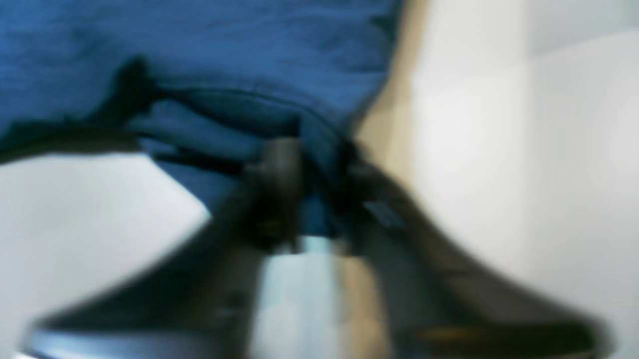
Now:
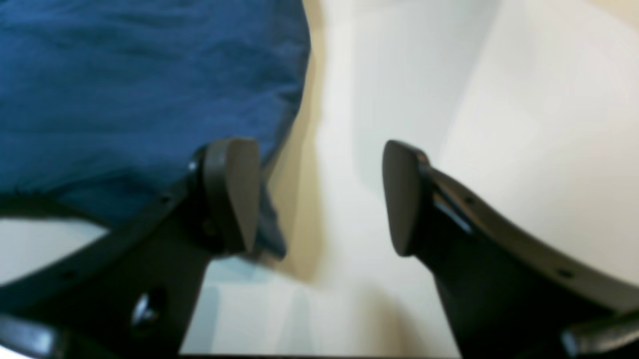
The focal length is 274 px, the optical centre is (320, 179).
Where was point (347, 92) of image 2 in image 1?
[482, 210]
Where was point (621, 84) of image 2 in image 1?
out of view
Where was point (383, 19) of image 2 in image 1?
[539, 70]
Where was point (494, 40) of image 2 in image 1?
out of view
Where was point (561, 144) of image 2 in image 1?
out of view
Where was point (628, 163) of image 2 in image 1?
out of view
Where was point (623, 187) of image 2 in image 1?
out of view
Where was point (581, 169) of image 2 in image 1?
out of view
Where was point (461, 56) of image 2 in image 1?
out of view
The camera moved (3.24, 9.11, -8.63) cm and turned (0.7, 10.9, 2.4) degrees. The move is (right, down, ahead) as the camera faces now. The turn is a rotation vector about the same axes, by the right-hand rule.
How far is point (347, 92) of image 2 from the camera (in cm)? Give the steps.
In image 1: (482, 210)
Lens distortion: small
With the camera's turn undone = (482, 210) rotated by (-0.7, -10.9, -2.4) degrees = (419, 205)
Shift in y = 205 - 92 = 113 px
Pixels from centre = 205 - 179 = 26 px
Depth = (focal length · move down - pixels from centre · move ahead) / shift = (274 · 9.11 - 26 · (-8.63)) / 113 = (2496.14 - (-224.38)) / 113 = 2720.52 / 113 = 24.1 cm
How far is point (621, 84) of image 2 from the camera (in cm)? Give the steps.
In image 1: out of view, so can't triangulate
Depth by eye ≈ 26.5 cm
